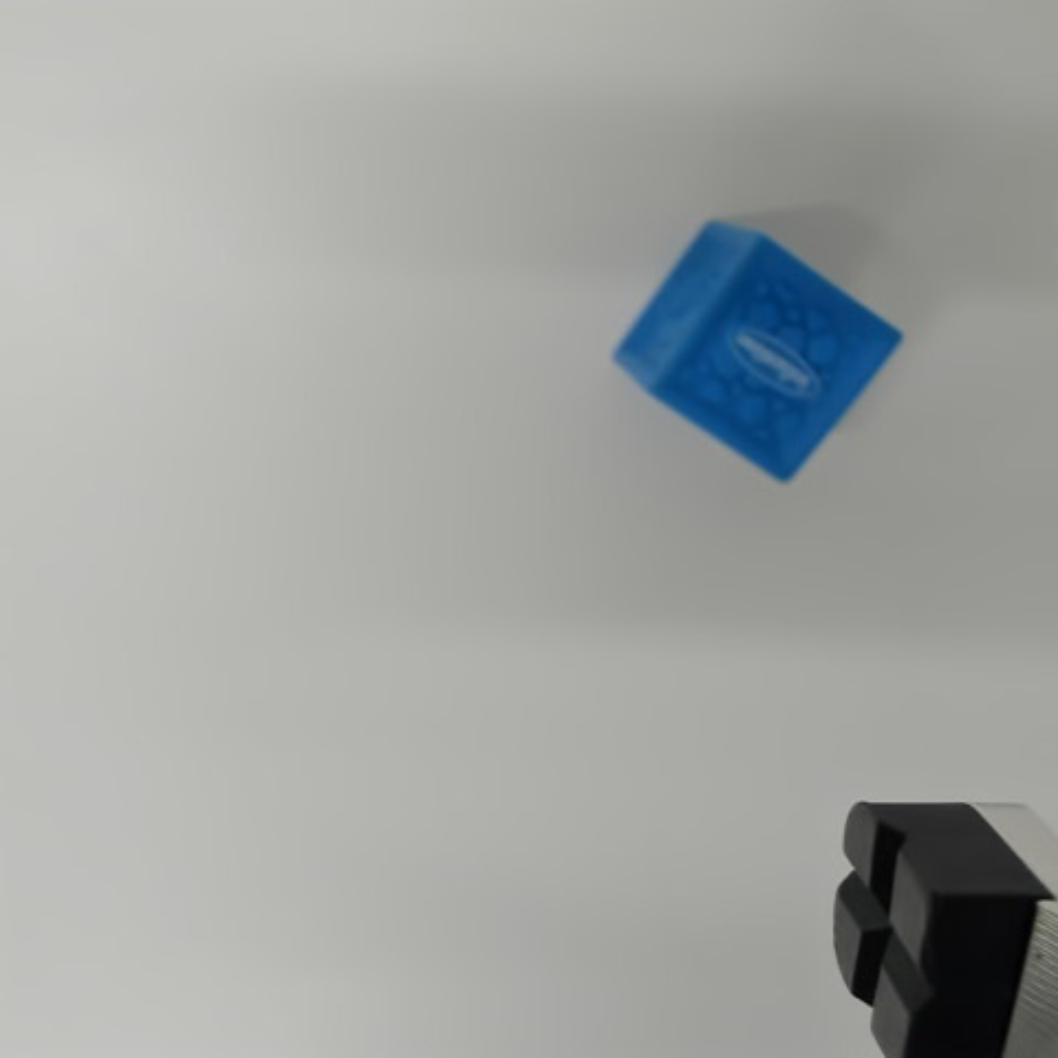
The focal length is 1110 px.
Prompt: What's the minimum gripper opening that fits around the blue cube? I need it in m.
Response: 0.069

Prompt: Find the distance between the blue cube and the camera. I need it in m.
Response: 0.325

